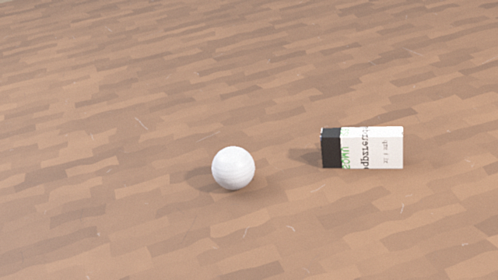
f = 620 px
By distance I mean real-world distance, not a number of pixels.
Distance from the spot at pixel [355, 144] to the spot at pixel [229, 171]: 12 centimetres
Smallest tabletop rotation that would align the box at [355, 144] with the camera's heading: 74°
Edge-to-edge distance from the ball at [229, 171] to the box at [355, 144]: 6 centimetres
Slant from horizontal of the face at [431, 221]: 0°
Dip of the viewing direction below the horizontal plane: 31°
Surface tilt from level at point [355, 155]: 90°
